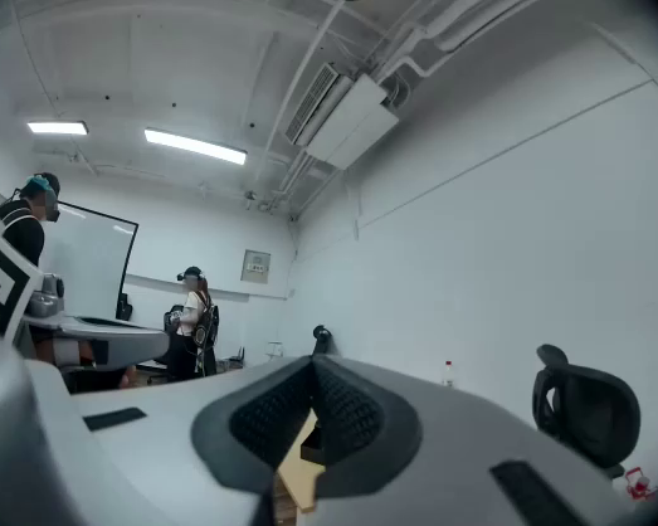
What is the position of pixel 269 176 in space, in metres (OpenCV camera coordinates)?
(-0.957, -1.420, 2.863)

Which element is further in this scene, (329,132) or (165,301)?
(165,301)

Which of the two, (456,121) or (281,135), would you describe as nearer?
(456,121)

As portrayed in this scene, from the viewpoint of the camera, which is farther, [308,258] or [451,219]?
[308,258]

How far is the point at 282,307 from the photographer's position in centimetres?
333.4

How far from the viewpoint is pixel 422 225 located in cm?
138.5

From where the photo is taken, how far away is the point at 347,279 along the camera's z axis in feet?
6.756

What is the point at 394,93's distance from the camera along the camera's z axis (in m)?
1.343

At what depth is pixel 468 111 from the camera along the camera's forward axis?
1.073 meters

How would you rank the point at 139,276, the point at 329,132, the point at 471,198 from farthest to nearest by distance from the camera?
the point at 139,276, the point at 329,132, the point at 471,198

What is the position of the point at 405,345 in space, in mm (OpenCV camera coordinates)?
(569, 603, 1296)

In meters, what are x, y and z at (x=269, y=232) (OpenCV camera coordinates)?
(-1.109, -0.582, 3.439)

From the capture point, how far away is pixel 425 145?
1.436 m

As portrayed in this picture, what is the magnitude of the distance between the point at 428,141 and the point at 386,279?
1279 mm

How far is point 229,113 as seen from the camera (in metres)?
1.843

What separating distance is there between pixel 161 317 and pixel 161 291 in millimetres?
421

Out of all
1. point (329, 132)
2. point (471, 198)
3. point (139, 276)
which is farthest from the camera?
point (139, 276)

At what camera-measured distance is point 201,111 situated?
1729 millimetres

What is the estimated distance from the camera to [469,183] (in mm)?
1079

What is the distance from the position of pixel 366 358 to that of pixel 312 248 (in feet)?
6.106

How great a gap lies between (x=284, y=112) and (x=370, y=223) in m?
1.680

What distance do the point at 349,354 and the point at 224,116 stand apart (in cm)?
317.8

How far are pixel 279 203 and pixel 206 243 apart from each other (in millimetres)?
1482
